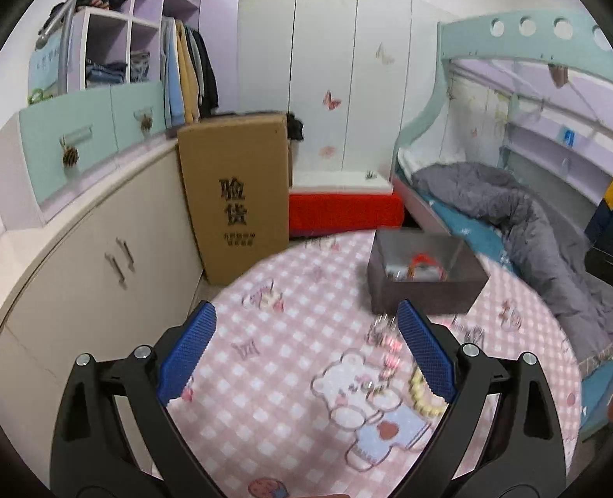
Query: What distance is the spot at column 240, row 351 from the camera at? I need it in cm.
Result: 23 centimetres
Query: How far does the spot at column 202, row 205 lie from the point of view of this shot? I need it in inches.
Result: 38 inches
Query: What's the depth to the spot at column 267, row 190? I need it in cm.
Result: 95 centimetres
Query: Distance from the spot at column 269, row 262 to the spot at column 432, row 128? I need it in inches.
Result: 67 inches
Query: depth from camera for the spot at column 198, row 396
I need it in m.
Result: 0.18 metres
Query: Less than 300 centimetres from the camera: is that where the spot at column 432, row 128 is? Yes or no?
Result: yes
